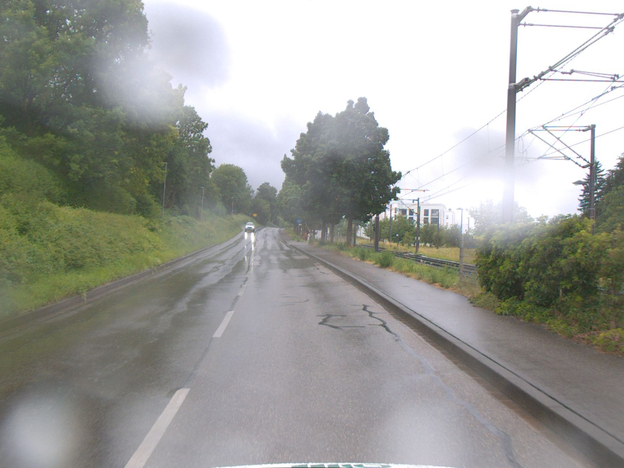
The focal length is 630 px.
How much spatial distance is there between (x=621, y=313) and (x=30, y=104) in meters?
41.5

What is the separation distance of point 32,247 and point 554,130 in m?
25.2

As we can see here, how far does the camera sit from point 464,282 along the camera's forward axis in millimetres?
15802

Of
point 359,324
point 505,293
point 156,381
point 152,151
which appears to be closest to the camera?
point 156,381

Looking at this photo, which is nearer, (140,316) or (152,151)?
(140,316)

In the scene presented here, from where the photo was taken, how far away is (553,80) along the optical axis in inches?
647

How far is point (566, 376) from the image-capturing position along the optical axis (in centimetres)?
623

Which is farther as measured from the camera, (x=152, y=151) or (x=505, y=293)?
(x=152, y=151)

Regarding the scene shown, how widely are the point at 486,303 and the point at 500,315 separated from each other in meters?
1.08

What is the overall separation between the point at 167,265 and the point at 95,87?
2145 cm

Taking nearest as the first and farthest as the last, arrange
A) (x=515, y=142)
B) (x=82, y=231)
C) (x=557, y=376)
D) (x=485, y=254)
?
1. (x=557, y=376)
2. (x=485, y=254)
3. (x=515, y=142)
4. (x=82, y=231)

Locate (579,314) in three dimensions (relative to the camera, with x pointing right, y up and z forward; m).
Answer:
(3.99, -1.15, 9.44)

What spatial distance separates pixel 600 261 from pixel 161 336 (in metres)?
6.29

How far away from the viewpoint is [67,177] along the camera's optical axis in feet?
127

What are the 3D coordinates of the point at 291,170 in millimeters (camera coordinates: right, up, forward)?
(-2150, 6232, 65019)

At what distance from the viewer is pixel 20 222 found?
15865 millimetres

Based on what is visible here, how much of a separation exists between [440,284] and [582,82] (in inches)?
246

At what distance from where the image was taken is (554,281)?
991cm

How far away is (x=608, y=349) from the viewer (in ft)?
24.8

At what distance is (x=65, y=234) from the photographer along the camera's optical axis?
16.3m

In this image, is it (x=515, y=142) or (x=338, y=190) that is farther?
(x=338, y=190)

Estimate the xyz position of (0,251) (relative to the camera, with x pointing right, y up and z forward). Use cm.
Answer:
(-588, -32, 1188)

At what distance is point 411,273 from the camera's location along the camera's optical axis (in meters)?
20.9
